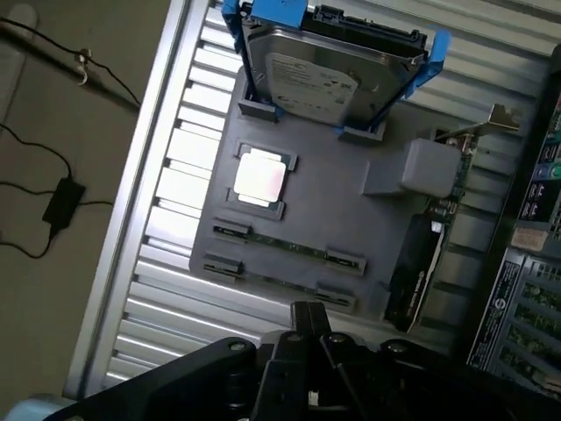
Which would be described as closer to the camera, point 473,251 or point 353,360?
point 353,360

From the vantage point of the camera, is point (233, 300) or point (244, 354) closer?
point (244, 354)

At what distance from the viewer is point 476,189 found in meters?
0.334

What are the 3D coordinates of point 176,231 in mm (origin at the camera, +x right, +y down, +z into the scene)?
(-101, 16, 339)

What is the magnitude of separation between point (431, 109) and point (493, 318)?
0.207m

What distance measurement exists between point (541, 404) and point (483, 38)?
1.167ft

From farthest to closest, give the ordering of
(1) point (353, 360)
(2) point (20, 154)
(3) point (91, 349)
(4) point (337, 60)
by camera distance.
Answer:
(2) point (20, 154) > (3) point (91, 349) > (4) point (337, 60) > (1) point (353, 360)

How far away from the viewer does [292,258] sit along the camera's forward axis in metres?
0.332

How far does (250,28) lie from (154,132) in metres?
0.186

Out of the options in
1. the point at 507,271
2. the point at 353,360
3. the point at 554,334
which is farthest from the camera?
the point at 507,271

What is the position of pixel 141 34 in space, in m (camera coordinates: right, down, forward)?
(-0.465, -0.605, 1.149)

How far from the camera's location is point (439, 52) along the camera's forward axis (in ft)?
0.552

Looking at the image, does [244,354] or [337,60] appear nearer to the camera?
[244,354]

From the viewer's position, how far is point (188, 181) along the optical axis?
0.338 meters

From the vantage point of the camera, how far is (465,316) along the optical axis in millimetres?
331

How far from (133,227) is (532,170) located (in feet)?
1.251

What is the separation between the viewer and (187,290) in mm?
345

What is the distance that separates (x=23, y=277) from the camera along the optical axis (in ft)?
3.961

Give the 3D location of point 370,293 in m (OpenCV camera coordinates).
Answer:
(0.087, 0.076, 0.332)

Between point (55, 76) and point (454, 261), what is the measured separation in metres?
1.362

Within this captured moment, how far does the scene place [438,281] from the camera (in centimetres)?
33.9

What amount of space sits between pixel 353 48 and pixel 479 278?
0.257m

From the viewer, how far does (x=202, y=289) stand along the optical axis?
13.44 inches
